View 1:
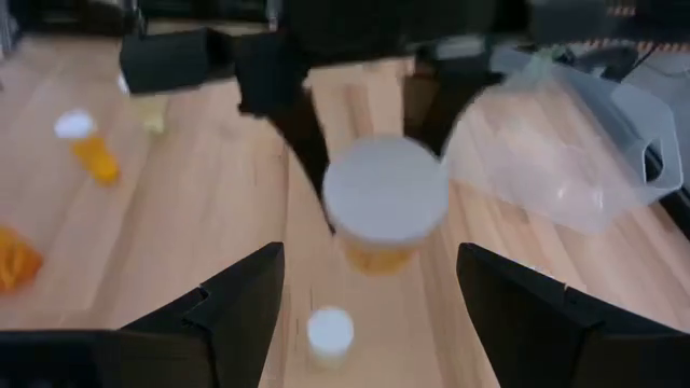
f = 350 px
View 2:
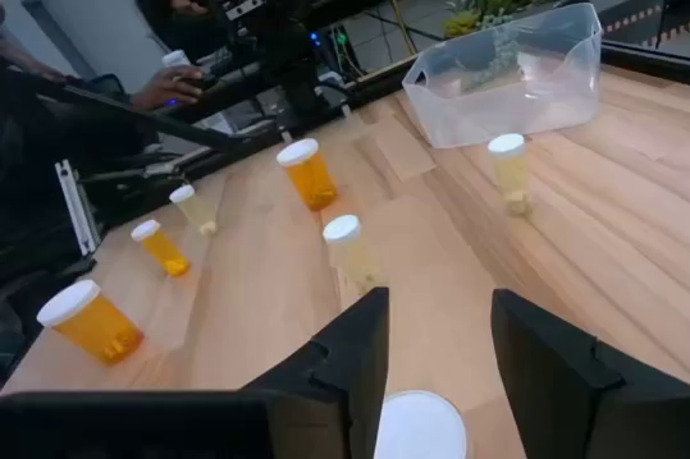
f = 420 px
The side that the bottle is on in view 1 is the left.
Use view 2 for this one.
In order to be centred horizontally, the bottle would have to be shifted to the left.
